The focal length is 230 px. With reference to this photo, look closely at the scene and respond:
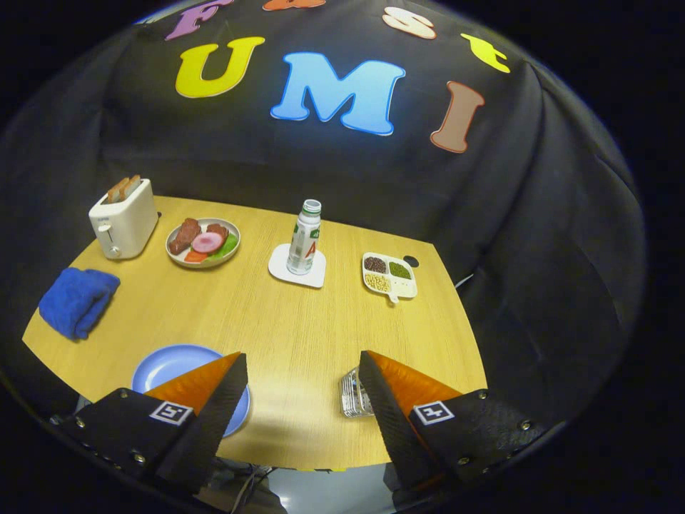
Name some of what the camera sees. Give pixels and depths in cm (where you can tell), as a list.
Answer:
- folded blue cloth [78, 300]
- white coaster [283, 270]: 55.1 cm
- bottle [304, 238]: 47.6 cm
- divided snack tray [409, 288]: 58.9 cm
- blue plate [166, 364]: 26.6 cm
- toaster [123, 217]: 35.2 cm

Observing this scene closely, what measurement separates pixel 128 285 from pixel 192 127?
0.571 m

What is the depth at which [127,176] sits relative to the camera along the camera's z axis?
1.939 feet

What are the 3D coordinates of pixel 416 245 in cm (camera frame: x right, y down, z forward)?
(26.9, -5.0, 81.9)

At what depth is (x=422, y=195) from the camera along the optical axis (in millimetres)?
691

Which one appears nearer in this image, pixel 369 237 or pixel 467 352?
pixel 467 352

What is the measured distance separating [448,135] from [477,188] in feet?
0.687

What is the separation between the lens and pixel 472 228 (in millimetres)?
705

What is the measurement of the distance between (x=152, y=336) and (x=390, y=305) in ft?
1.720

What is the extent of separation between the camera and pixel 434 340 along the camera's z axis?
0.481 metres

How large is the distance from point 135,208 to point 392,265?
71.1 centimetres

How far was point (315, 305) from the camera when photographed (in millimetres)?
492

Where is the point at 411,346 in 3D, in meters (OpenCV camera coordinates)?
(0.154, 0.216, 0.455)

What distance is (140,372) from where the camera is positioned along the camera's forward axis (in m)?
0.224

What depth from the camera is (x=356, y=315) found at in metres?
0.495

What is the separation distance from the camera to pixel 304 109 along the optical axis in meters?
0.507

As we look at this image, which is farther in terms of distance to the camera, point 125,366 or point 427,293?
point 427,293

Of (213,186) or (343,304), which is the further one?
(213,186)
